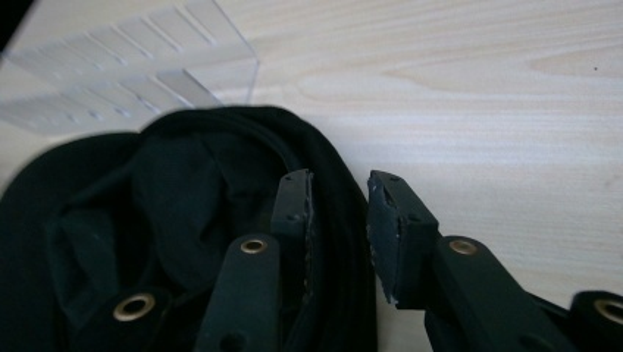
Question: I'd like to know which is nearer the camera: the point at (600, 200) or the point at (275, 251).
Answer: point at (275, 251)

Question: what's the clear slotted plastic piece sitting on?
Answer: a pale wood-grain surface

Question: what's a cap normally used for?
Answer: wearing on the head

Question: I need to know if the point at (379, 181) is closer than 210 mm to the camera. Write 1 for yes and 0 for no.
Answer: 1

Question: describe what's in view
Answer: A dark gripper is positioned over the edge of a black fabric cap on a light wood-grain surface, with a clear slotted plastic piece behind it.

Question: Is the point at (150, 145) more in the foreground than the black cap seen at (177, 220)? Write 1 for yes and 0 for no.
Answer: 0

